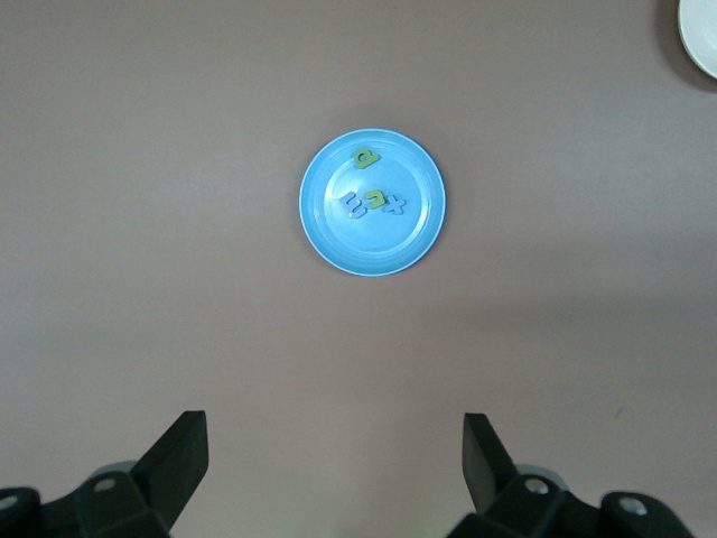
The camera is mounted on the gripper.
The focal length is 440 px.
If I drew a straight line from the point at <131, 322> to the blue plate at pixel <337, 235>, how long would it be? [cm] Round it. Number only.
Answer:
35
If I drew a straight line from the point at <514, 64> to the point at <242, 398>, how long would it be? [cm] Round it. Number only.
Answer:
62
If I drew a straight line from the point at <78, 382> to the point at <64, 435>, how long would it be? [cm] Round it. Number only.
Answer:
10
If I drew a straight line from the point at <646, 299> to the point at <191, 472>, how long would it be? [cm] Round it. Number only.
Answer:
66
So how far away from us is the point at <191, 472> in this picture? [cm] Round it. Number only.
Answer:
14
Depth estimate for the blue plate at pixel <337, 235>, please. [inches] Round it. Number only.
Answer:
24
